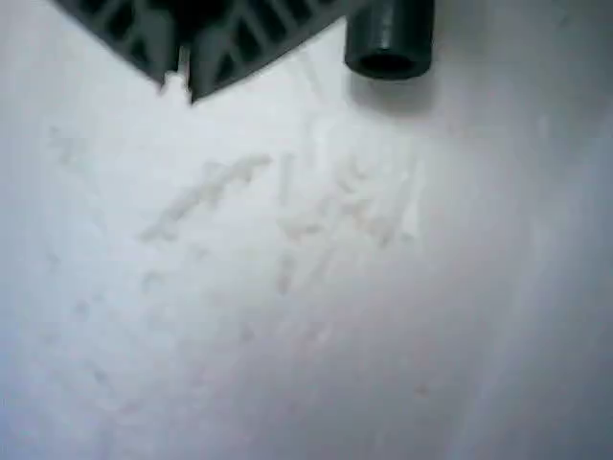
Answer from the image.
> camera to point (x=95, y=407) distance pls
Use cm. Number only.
19
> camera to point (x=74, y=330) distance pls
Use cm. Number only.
19
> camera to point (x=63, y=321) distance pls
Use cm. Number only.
19
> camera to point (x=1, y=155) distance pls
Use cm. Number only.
18
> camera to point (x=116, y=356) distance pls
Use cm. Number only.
19
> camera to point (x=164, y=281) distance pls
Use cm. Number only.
19
